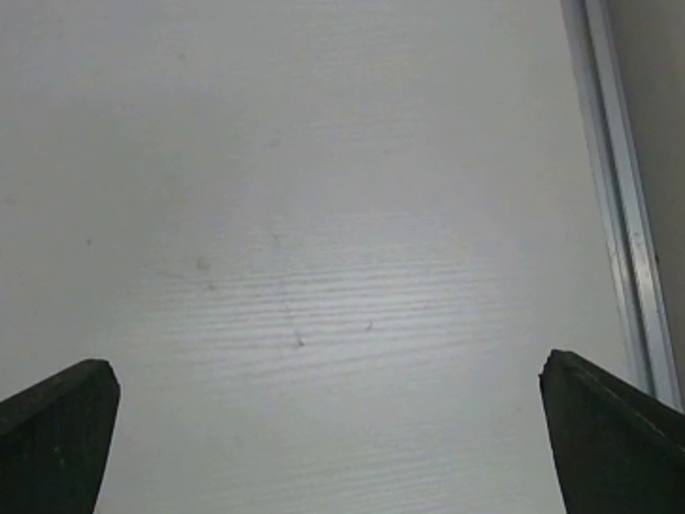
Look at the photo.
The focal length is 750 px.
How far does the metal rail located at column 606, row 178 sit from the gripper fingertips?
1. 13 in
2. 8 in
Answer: 1. 13 in
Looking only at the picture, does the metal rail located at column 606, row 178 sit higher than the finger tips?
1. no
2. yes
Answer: 2. yes
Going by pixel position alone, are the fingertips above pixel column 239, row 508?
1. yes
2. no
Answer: 1. yes
